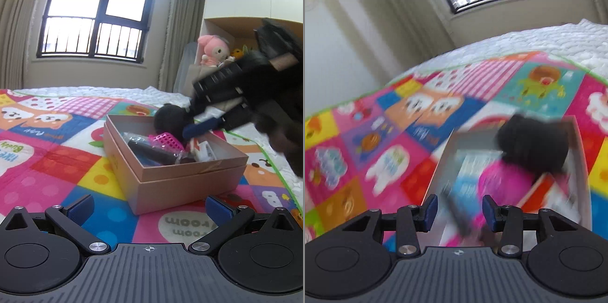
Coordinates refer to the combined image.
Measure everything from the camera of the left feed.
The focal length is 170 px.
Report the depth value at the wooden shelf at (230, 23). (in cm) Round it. 122
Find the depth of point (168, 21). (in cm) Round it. 194
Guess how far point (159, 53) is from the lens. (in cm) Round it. 215
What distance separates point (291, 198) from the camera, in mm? 261
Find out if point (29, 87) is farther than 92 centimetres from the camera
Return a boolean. true
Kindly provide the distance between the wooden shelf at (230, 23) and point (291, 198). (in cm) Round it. 172
